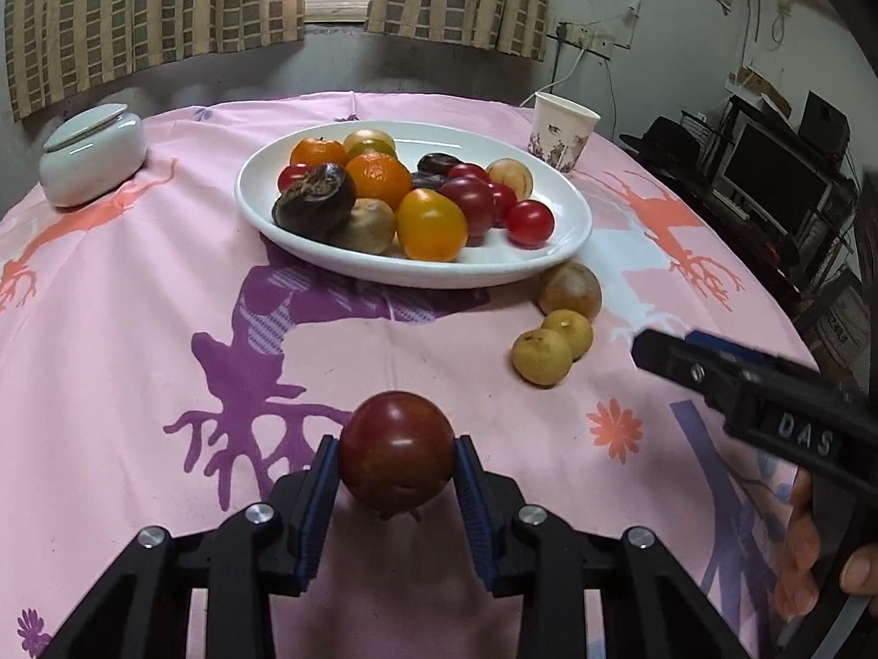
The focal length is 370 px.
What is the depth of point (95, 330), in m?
0.16
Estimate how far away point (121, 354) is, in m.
0.16
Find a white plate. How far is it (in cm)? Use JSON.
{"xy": [570, 208], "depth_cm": 24.4}
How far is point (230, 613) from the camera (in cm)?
4.7
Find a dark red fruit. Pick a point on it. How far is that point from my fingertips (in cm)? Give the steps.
Where the fingertips would meet: pixel (393, 446), depth ≈ 13.1 cm
Dark red fruit: pixel (396, 450), depth ≈ 10.3 cm
Forward = object depth - fingertip depth = 10.3 - 13.1 = -2.8 cm
Right of the fingertips ≈ 0.1 cm
Down from the fingertips ≈ -0.6 cm
Total distance = √(forward² + right² + down²) = √((-2.8)² + 0.1² + (-0.6)²) = 2.9 cm
